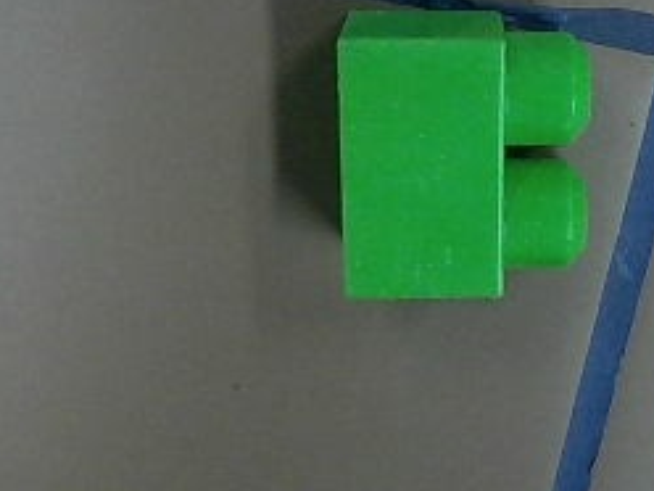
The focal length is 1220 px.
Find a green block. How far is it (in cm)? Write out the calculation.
Position in the image: (449, 91)
Edges: (464, 11), (464, 296)
Size in the image = 296 − 11 = 285 px
Actual size ≈ 6.6 cm
Distance = focal length × actual size ÷ size in the image = 1220 × 6.6 ÷ 285 = 28.3 cm
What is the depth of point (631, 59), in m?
0.30
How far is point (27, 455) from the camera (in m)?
0.33
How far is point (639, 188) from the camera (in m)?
0.31
